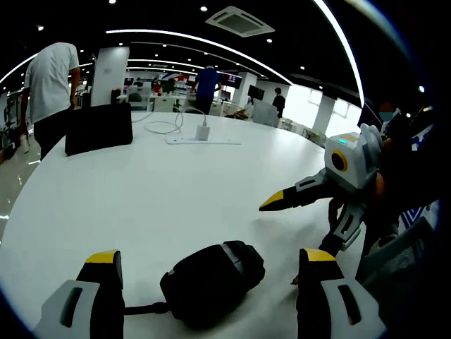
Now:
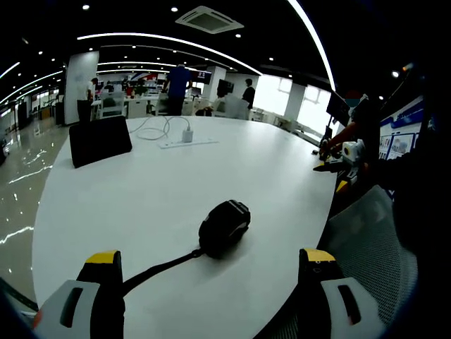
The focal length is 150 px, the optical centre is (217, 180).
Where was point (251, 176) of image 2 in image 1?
[271, 190]
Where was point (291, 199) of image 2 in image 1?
[319, 226]
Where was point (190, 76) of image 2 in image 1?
[219, 78]
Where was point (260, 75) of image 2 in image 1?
[291, 85]
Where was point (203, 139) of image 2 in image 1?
[220, 139]
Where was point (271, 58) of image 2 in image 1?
[302, 67]
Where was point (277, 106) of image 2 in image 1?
[306, 118]
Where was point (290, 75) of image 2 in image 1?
[321, 87]
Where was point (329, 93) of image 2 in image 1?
[359, 108]
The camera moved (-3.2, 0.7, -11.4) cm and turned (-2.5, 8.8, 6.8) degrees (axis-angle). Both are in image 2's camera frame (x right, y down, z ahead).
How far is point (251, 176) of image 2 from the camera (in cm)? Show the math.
In image 1: (271, 190)
Lens distortion: small
Without the rotation = (271, 190) rotated by (2.5, -8.8, -6.8) degrees = (247, 178)
Parallax in x = 247 - 251 = -4 px, too small to triangulate
Estimated depth: about 49.1 cm
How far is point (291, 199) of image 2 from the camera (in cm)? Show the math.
In image 1: (319, 226)
Lens distortion: too large to triangulate
Estimated depth: about 42.2 cm
